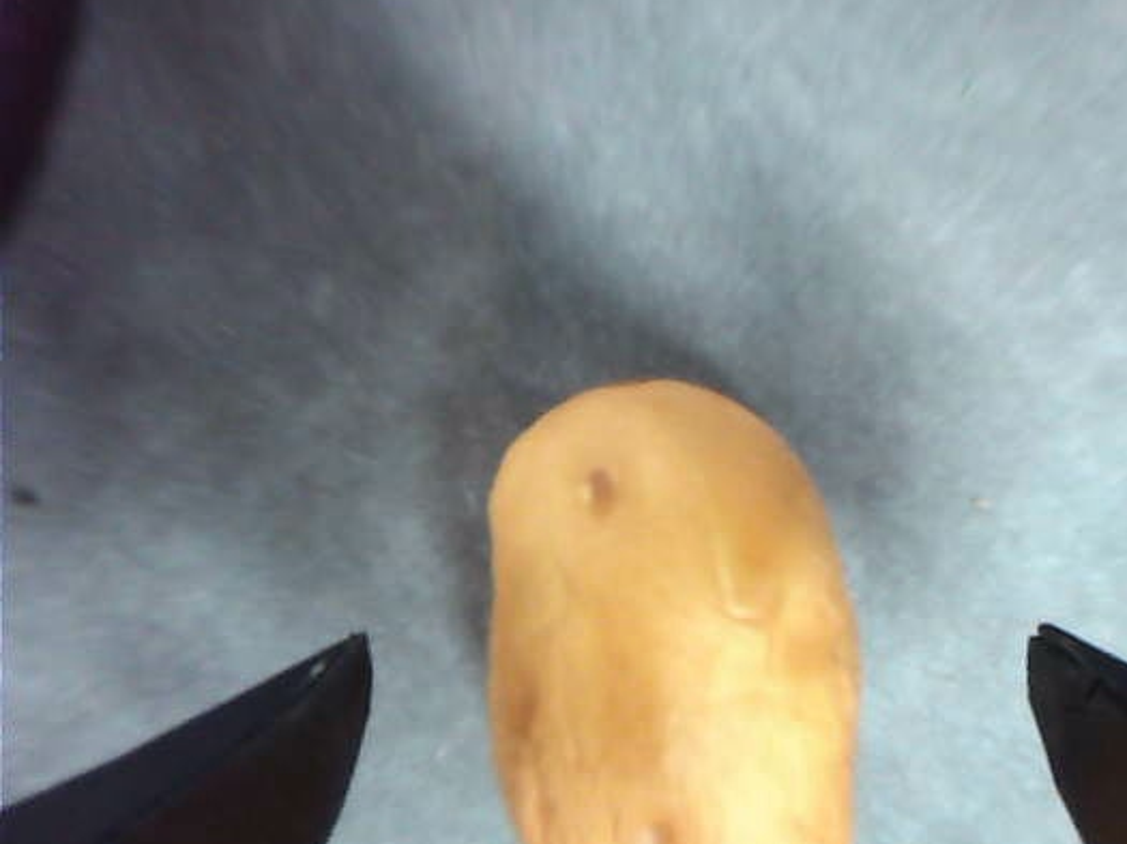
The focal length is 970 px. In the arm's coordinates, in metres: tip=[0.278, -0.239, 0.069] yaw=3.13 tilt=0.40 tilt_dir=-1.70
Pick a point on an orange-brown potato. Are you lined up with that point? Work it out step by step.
Orange-brown potato: at (670, 668)
Going straight down, the gripper lands at: (702, 662)
Gap right in the image ≈ -0.005 m
Gap up in the image ≈ -0.001 m
Image right, in the arm's axes = (cos(yaw), sin(yaw)) = (cos(3.13), sin(3.13)) = (-1.000, 0.012)
Image up, in the arm's axes = (-sin(yaw), cos(yaw)) = (-0.012, -1.000)
Move = gap right × image right + gap up × image up = -0.005 × (-1.000, 0.012) + (-0.001) × (-0.012, -1.000) = (0.005, 0.001) m
New position = tip + move = (0.278, -0.239) + (0.005, 0.001) = (0.283, -0.238) m
Length of the move = √(0.005² + 0.001²) = 0.005 m
Lined up (within 0.02 m)? 0.005 < 0.02, so yes
